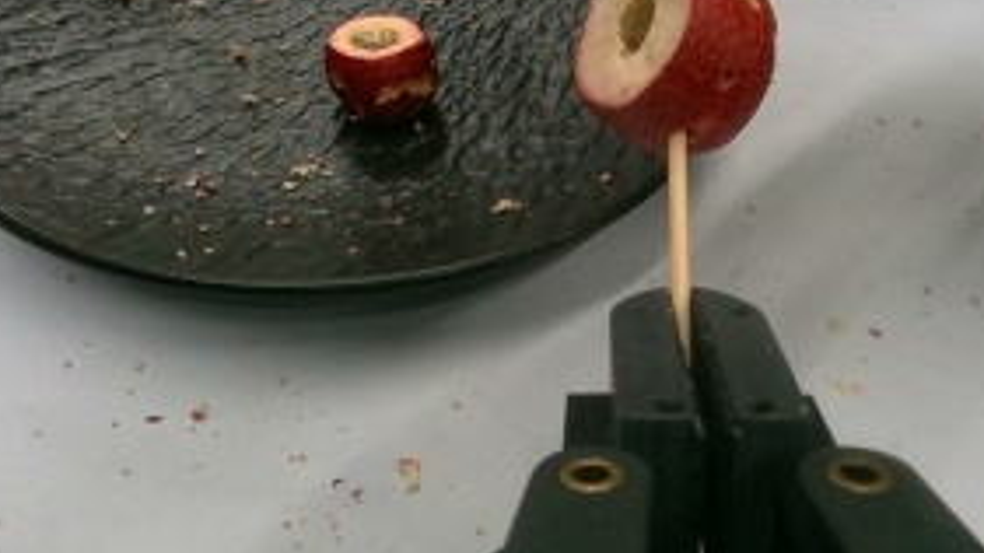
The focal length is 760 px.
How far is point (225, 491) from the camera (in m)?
0.146
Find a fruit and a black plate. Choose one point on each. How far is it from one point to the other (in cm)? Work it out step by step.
Fruit: at (376, 50), depth ≈ 20.1 cm
Black plate: at (162, 152), depth ≈ 19.0 cm
Difference in the image plane ≈ 5.9 cm
Depth difference = 20.1 − 19.0 = 1.1 cm
Straight-line distance = √(difference in the image plane² + depth difference²) = √(5.9² + 1.1²) = 6.0 cm
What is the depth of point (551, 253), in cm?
19.8
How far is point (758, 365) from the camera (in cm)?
8.4
